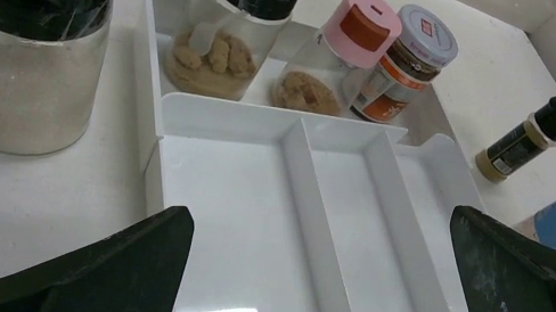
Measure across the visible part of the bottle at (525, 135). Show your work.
Actual size ≈ 3.4 cm
Edges: (518, 125), (537, 154)
Apparent size = sqrt((537 - 518)^2 + (154 - 125)^2) = 35 px
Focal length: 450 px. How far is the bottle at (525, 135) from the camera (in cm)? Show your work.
Depth = focal length * actual size / apparent size = 450 * 3.4 / 35 = 43.7 cm
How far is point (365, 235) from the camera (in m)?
0.337
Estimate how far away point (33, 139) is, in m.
0.231
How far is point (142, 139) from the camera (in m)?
0.271
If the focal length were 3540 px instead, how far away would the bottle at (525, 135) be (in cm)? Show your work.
Depth = focal length * actual size / apparent size = 3540 * 3.4 / 35 = 343.9 cm
